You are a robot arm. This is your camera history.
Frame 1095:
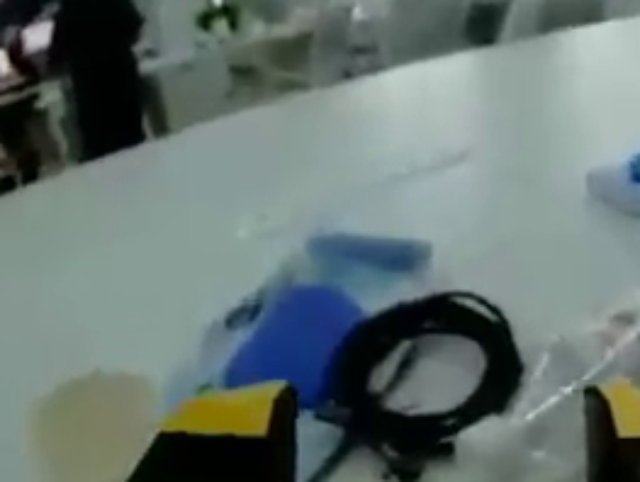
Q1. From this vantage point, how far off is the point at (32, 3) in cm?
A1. roughly 500.5 centimetres

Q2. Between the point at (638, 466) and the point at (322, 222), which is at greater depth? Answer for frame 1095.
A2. the point at (322, 222)

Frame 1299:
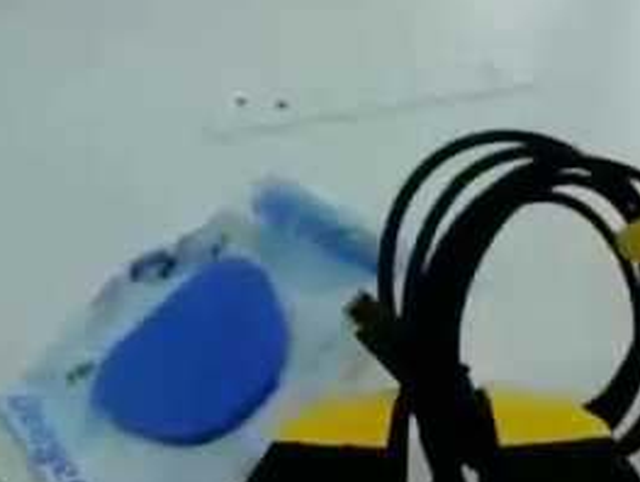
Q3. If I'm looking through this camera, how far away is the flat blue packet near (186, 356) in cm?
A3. roughly 24.1 centimetres

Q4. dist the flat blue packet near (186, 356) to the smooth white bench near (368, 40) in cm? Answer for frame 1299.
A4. roughly 36.3 centimetres

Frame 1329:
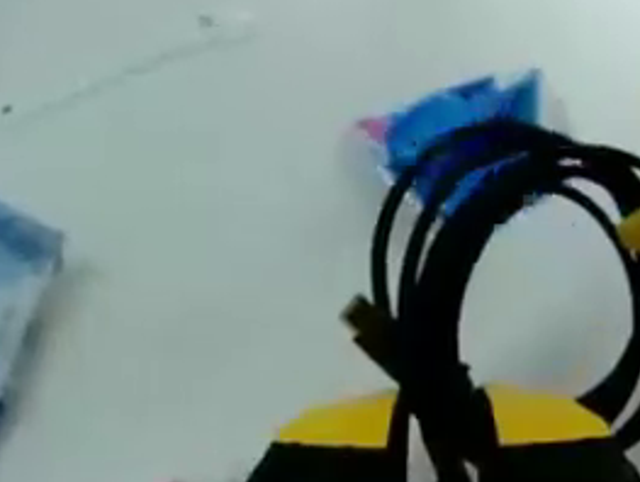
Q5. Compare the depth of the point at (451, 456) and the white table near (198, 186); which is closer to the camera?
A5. the point at (451, 456)

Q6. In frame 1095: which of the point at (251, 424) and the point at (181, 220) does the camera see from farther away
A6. the point at (181, 220)

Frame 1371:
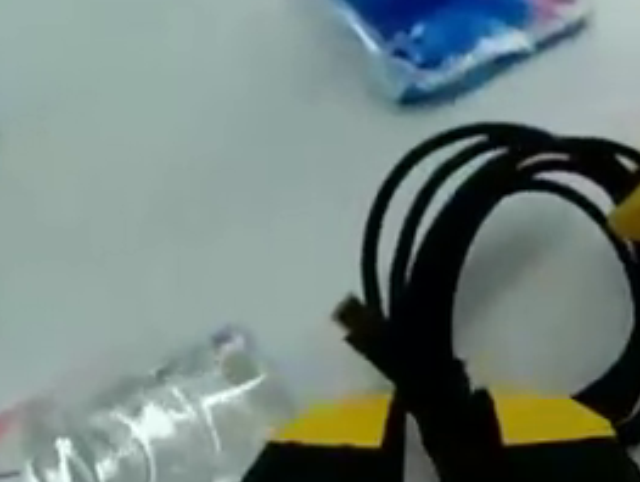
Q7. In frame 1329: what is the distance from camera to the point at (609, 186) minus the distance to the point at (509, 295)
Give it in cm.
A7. roughly -10.9 centimetres

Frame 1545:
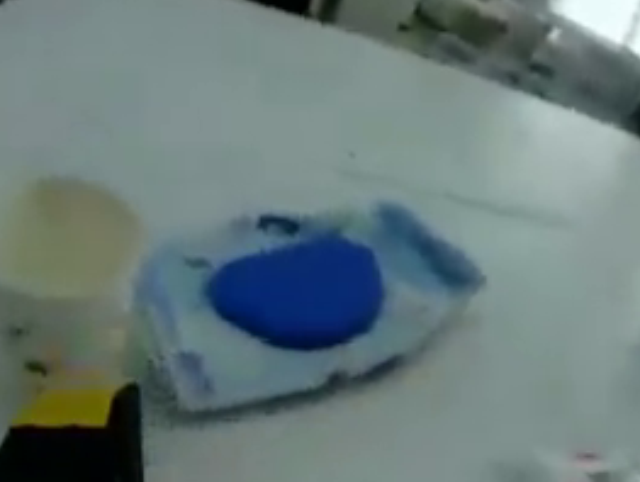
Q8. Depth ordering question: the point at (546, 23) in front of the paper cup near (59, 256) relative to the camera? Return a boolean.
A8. false

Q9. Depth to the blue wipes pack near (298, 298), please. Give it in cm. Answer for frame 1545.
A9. roughly 28.5 centimetres

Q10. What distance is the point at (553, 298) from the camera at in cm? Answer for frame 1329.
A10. roughly 25.1 centimetres

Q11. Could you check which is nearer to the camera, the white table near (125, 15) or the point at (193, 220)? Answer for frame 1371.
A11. the point at (193, 220)

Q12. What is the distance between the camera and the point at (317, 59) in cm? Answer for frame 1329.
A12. roughly 39.0 centimetres

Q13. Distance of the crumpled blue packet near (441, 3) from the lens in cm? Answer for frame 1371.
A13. roughly 21.5 centimetres

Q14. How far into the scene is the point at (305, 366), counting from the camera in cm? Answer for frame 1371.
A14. roughly 15.7 centimetres

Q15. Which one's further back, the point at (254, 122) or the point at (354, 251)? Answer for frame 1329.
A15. the point at (254, 122)

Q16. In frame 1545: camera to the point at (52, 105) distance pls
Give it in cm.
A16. roughly 38.8 centimetres

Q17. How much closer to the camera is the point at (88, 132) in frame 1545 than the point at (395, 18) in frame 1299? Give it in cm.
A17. 14.0 centimetres

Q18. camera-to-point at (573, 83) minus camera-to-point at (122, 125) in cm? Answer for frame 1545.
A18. roughly 216.5 centimetres

